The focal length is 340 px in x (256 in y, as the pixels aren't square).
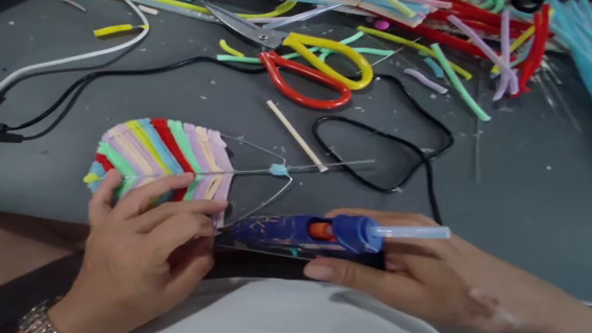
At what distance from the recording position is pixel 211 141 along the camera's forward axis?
29.6 centimetres

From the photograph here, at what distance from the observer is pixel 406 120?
372 mm

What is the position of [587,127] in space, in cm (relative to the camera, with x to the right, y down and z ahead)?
(29.6, -5.3, 42.8)

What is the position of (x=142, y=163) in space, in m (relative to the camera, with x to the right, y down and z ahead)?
(-0.131, -0.003, 0.272)

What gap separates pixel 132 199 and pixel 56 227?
125mm

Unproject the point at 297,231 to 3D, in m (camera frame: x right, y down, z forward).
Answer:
(-0.001, 0.052, 0.208)

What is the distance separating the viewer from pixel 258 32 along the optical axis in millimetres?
359

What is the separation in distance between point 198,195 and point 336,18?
310 millimetres

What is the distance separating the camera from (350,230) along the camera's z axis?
192 mm

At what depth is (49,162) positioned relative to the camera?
0.844 feet

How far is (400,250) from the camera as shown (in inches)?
8.34

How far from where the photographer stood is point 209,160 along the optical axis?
289mm

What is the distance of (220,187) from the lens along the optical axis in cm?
28.4

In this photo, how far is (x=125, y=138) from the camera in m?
0.27
